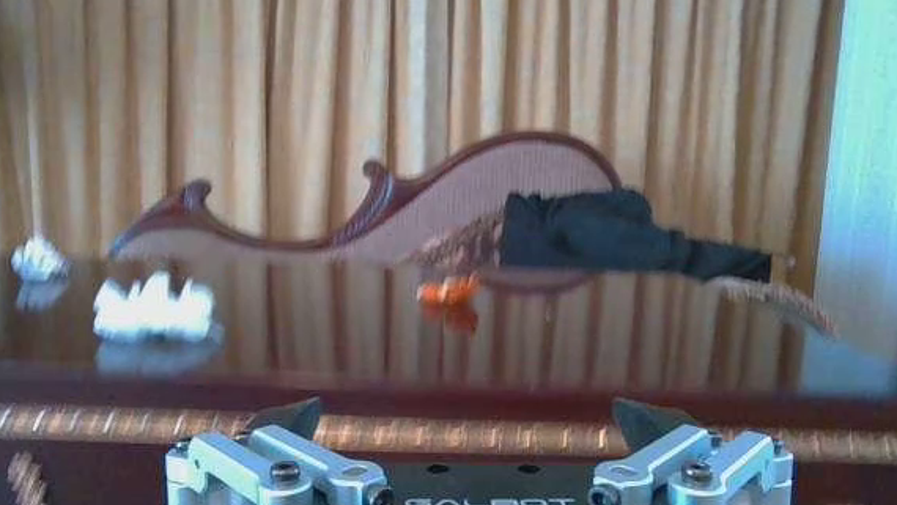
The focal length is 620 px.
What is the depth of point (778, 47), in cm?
240.8
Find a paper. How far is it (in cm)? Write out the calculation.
Pixel: (153, 304)
Edge pixels: (93, 306), (214, 306)
Apparent size = 214 - 93 = 121 px
Physical size ~ 8.0 cm
Distance = focal length * physical size / apparent size = 620 * 8.0 / 121 = 41.0 cm
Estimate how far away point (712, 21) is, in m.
2.383
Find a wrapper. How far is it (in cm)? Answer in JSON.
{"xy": [449, 291], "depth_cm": 56.6}
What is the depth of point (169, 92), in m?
2.372
